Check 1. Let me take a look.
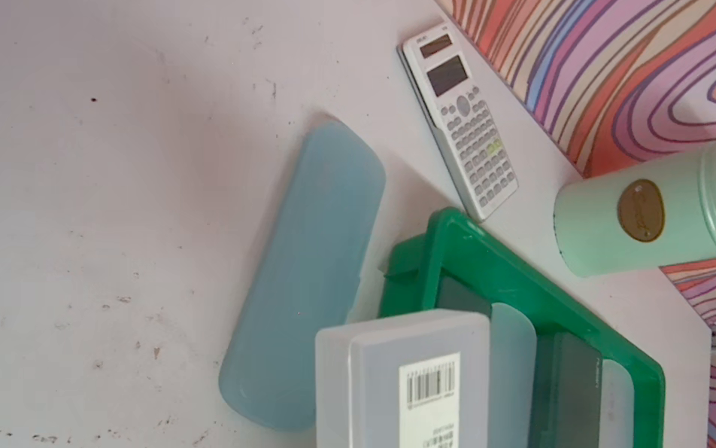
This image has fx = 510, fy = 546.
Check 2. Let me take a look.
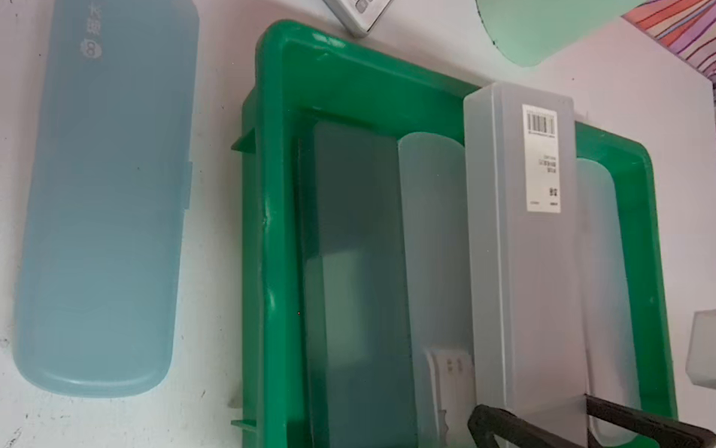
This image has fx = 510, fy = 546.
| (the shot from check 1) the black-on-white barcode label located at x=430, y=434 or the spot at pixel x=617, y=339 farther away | the spot at pixel x=617, y=339 |
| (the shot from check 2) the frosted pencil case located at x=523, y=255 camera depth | 31.3 cm |
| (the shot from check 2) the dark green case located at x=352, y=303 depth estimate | 30.7 cm |
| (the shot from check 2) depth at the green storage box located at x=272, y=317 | 23.4 cm |
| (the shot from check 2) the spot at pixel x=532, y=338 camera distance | 30.8 cm |
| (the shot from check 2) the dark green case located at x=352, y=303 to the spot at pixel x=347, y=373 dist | 4.0 cm |
